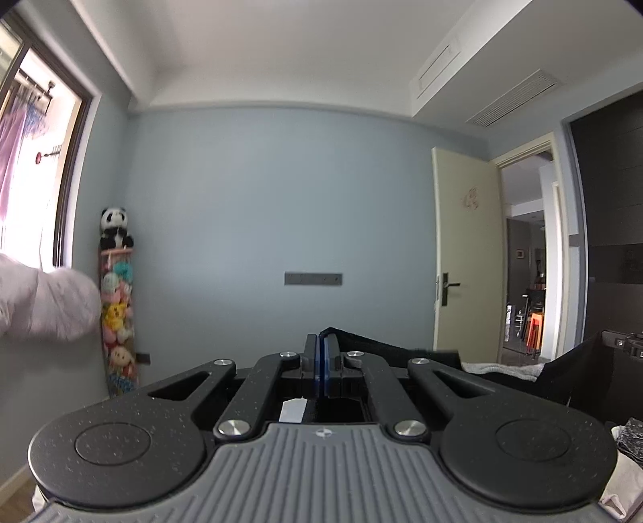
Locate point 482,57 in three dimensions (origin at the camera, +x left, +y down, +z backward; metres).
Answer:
(-0.978, -1.299, -1.298)

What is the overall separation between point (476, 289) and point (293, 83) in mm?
2293

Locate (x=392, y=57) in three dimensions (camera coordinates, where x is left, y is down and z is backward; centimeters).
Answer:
(-54.8, -167.8, -190.2)

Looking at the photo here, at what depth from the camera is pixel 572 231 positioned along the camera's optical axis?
156.7cm

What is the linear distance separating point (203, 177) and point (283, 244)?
2.675 feet

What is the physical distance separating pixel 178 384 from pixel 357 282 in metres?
2.173

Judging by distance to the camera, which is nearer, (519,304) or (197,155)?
(197,155)

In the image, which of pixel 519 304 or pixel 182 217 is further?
pixel 519 304

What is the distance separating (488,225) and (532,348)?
1.929 meters

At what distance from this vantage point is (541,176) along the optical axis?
8.073ft

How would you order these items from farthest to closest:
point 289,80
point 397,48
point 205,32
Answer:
point 289,80 > point 397,48 > point 205,32

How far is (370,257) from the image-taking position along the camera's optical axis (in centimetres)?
224.5

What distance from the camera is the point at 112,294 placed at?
1.752 m

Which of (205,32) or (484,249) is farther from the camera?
(484,249)

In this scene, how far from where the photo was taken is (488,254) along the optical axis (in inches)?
90.78

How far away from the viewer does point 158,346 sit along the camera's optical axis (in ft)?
6.550

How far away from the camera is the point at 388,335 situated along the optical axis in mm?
2224

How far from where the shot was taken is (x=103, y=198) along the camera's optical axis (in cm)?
178.5

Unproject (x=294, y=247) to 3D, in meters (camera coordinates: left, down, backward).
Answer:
(0.215, -0.151, -2.176)

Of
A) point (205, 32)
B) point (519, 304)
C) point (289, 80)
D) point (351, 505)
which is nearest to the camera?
point (351, 505)

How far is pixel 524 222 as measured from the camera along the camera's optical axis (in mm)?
3601

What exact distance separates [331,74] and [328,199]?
45.03 inches

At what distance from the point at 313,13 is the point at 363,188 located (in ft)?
4.589
